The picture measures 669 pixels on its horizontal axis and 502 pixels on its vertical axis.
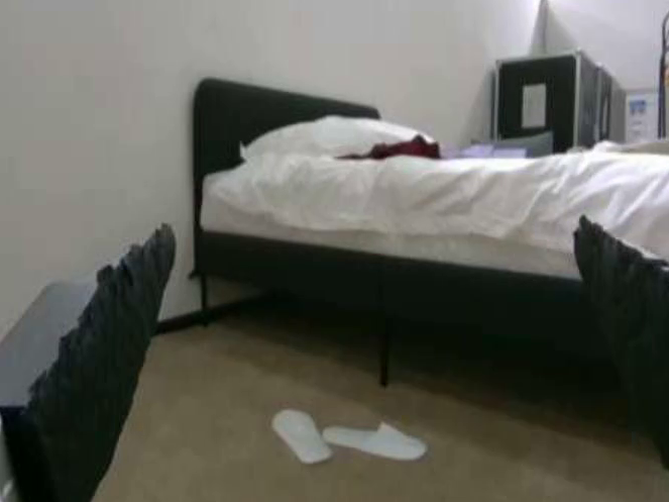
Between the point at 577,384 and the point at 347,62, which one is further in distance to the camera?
the point at 347,62

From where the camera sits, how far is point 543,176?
1245mm

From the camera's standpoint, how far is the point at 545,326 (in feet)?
4.170

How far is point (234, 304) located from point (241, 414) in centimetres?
98.4

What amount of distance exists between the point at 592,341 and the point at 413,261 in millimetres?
509

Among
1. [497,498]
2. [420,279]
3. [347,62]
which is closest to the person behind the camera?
[497,498]

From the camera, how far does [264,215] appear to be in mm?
1851

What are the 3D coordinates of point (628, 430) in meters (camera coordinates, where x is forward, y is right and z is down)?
(1.304, 0.785, 0.360)

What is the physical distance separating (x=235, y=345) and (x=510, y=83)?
141.97 inches

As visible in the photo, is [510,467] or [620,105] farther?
[620,105]

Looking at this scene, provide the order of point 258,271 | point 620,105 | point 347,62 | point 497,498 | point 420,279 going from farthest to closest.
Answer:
point 620,105
point 347,62
point 258,271
point 420,279
point 497,498

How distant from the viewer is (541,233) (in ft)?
4.022

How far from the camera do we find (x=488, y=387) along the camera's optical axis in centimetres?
158.1

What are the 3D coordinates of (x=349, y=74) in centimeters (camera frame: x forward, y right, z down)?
(292.8, 8.9, -79.0)

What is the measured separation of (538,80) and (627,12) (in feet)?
5.124

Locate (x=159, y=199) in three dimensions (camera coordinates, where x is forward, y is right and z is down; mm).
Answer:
(2022, -718, -159)

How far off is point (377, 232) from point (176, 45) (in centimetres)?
109.3

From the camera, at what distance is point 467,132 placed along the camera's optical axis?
4344 mm

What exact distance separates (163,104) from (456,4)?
110.45 inches

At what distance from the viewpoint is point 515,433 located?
1301 millimetres

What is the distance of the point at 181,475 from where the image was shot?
3.728 ft

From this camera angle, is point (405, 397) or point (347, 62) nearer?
point (405, 397)

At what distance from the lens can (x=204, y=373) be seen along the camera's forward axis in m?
1.705
